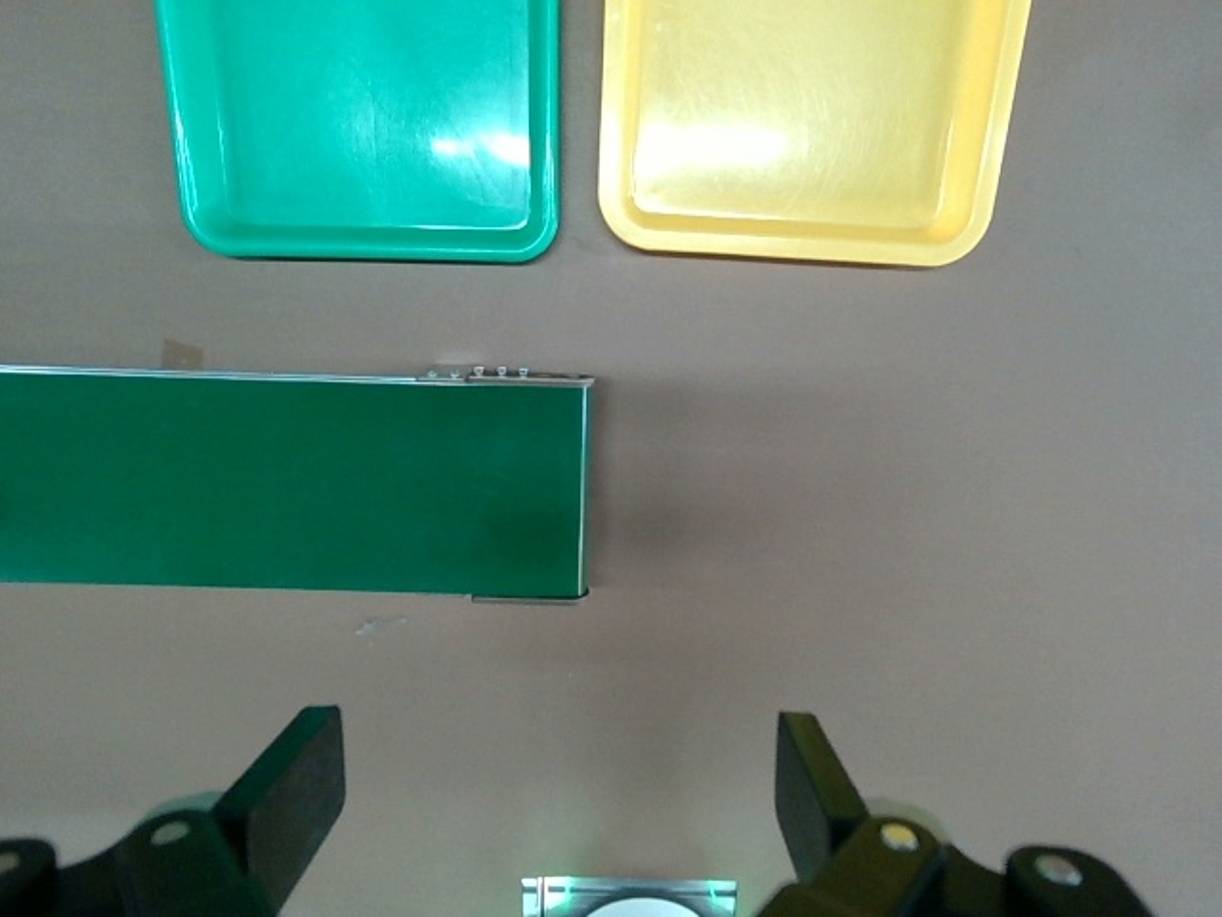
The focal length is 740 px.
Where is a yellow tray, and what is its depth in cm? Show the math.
Location: (778, 128)
Edge pixels: (602, 132), (1005, 132)
Apparent size = 1005 − 602 = 403 px
Physical size ≈ 26.5 cm
Depth = focal length × physical size ÷ apparent size = 740 × 26.5 ÷ 403 = 48.7 cm
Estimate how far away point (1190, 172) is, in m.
0.51
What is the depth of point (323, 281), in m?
0.53
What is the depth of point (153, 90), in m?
0.49
